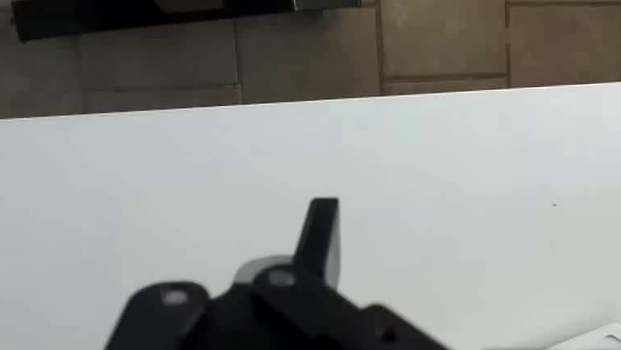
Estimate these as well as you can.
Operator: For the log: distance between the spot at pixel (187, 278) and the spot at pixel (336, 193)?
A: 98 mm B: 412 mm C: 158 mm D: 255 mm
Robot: C: 158 mm
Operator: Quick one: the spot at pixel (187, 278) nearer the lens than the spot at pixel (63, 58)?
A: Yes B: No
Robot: A: Yes
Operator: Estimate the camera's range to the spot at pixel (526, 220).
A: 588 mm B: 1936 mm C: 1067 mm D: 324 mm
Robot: A: 588 mm
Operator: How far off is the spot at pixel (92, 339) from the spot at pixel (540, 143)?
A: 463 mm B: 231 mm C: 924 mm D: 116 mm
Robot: A: 463 mm
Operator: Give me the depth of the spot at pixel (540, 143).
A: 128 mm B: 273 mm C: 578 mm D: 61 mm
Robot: C: 578 mm
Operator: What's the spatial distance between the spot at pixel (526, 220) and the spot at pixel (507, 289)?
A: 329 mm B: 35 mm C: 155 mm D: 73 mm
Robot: D: 73 mm
